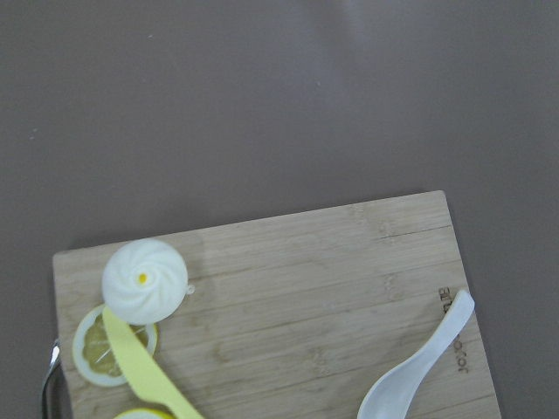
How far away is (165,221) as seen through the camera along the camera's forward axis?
0.339m

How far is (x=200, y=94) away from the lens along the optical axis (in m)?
0.368

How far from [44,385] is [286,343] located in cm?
18.2

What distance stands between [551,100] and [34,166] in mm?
504

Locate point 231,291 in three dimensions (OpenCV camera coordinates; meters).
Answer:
(-0.039, 0.064, 0.322)

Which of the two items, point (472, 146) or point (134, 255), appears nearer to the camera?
point (134, 255)

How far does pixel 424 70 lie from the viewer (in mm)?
410

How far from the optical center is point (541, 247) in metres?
0.392

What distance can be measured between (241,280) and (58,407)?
16.3 centimetres

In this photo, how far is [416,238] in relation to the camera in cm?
35.6

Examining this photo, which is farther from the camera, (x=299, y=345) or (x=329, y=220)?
(x=329, y=220)

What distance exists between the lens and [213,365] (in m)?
0.308

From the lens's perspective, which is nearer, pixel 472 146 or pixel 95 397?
pixel 95 397

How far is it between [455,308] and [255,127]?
0.757 feet

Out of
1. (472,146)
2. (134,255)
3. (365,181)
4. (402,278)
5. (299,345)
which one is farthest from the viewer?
(472,146)

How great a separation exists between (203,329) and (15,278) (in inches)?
5.94

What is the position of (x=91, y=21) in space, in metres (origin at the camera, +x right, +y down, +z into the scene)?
(-0.170, -0.172, 0.365)

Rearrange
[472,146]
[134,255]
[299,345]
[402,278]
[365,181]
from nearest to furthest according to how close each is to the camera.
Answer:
[134,255]
[299,345]
[402,278]
[365,181]
[472,146]

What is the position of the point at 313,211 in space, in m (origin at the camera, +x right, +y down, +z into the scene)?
(0.028, 0.000, 0.347)

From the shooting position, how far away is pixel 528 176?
0.405m

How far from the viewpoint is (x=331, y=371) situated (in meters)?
0.321

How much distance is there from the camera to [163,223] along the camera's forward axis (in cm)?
33.9

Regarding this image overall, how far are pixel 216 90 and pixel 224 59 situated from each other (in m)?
0.032
